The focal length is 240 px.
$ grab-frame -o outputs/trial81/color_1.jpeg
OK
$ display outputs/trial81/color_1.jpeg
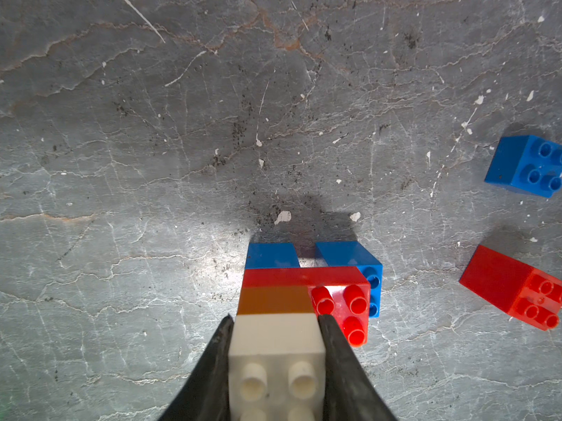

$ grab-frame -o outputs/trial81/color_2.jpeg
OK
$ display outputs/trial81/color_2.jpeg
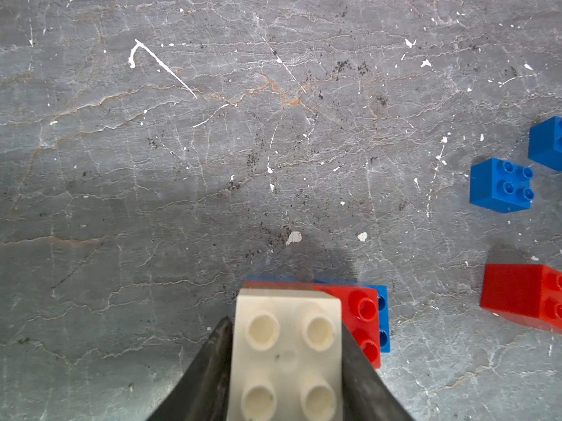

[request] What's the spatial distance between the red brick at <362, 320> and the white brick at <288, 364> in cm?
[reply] 7.1cm
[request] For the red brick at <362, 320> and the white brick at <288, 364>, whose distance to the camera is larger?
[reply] the red brick
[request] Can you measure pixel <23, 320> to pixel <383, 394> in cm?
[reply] 19.8cm
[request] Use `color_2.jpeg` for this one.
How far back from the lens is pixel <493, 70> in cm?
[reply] 22.5cm
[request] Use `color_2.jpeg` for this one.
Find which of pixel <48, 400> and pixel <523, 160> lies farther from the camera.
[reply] pixel <523, 160>
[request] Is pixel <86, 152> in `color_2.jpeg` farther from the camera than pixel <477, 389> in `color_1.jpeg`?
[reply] no
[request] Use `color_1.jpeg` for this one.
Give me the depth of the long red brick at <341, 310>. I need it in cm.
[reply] 10.8cm
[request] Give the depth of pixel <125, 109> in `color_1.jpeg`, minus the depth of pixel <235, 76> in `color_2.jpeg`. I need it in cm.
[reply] -5.5cm
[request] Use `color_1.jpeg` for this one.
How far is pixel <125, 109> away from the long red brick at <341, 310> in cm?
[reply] 15.6cm
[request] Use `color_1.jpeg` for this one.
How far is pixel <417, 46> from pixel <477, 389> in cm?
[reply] 23.8cm
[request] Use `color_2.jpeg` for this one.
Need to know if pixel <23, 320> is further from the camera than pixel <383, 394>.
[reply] yes
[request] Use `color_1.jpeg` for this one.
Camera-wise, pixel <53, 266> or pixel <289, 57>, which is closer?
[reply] pixel <289, 57>
